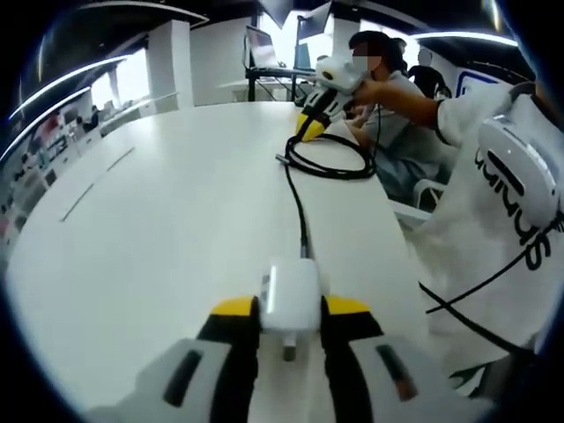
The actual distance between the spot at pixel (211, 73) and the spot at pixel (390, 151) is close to 515 cm.
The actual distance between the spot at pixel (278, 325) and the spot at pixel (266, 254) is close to 9 cm.
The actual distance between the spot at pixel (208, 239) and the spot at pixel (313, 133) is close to 26 cm.
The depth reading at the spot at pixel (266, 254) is 16 cm.
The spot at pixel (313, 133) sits 32 cm from the camera.
